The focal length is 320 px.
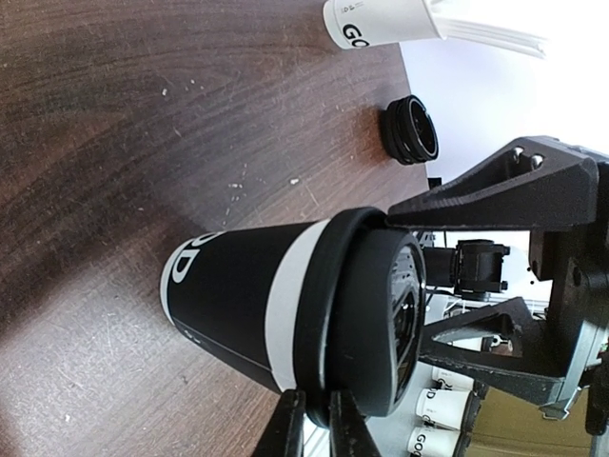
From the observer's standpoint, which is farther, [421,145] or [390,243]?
[421,145]

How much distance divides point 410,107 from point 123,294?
38.1 cm

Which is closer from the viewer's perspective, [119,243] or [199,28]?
[119,243]

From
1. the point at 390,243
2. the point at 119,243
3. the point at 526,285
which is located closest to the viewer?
the point at 390,243

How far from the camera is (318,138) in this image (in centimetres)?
27.6

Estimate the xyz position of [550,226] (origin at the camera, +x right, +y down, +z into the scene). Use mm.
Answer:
(77, -4, 85)

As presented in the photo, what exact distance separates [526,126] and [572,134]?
91mm

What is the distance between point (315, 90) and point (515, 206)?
0.228 m

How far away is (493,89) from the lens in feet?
1.510

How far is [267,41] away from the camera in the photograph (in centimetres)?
21.8

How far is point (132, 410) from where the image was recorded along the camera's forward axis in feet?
0.462

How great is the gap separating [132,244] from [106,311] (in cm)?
3.7

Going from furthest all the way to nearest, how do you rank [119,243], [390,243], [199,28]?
[199,28]
[119,243]
[390,243]

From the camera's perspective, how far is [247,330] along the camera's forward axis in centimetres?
10.8

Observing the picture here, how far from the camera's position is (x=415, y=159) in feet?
1.257

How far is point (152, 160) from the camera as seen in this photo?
15.4 cm

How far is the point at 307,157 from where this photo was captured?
10.41 inches

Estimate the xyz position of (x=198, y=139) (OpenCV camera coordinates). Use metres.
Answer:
(-0.068, -0.059, 0.177)

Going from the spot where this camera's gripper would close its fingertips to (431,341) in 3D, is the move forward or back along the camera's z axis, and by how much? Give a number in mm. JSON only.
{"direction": "forward", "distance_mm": 53}

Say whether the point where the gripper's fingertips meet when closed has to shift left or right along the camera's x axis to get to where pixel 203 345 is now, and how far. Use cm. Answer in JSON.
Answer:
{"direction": "left", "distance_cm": 5.4}

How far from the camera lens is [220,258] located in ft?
0.432

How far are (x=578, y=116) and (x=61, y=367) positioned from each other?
0.701 meters

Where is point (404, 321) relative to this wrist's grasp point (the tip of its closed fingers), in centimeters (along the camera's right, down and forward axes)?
(3.3, -2.2, 1.9)

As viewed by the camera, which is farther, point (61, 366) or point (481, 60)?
point (481, 60)

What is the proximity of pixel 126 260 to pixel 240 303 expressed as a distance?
7.7 cm

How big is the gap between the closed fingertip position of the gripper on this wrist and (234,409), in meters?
0.143

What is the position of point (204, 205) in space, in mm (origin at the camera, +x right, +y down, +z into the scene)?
(-65, -20, 184)
